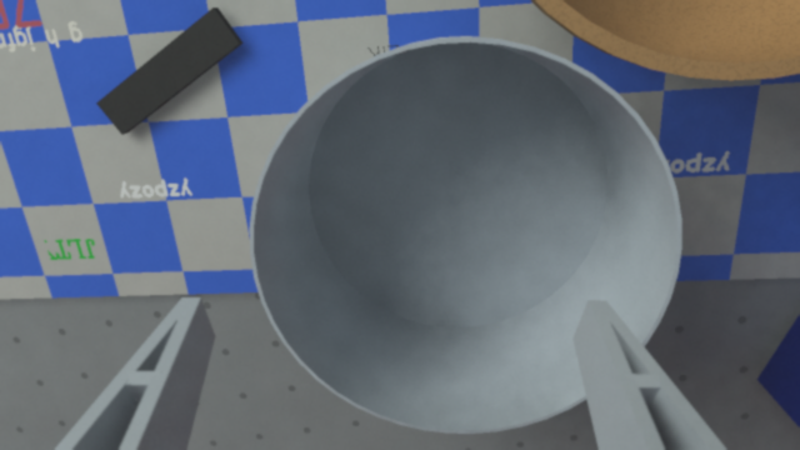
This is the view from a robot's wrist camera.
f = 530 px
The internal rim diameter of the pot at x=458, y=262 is 13.3 centimeters.
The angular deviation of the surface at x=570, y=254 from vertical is 90 deg.
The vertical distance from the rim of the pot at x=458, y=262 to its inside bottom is 6.8 centimeters.
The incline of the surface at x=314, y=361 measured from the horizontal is 89 deg.
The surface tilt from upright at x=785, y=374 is 0 deg.
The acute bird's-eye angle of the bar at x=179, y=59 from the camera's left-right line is 34 deg.
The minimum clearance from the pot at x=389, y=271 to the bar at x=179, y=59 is 4.4 centimeters.
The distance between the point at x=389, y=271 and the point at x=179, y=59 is 12.8 centimeters.
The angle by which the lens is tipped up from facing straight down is 21 deg.
